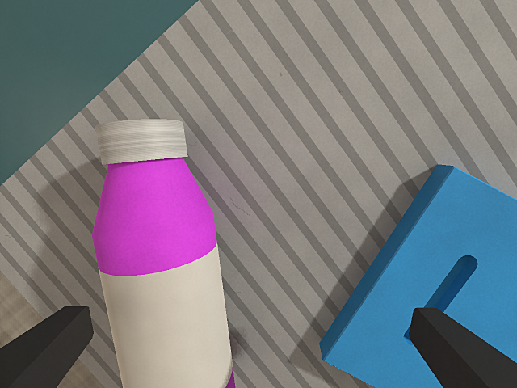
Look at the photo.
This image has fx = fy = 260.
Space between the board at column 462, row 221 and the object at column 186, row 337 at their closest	4.1 centimetres
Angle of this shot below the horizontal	79 degrees
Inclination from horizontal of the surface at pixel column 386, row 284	0 degrees
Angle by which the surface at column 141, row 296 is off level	6 degrees
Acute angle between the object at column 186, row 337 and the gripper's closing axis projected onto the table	84 degrees
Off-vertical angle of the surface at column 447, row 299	2 degrees
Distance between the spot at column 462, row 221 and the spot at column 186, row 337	11.4 centimetres
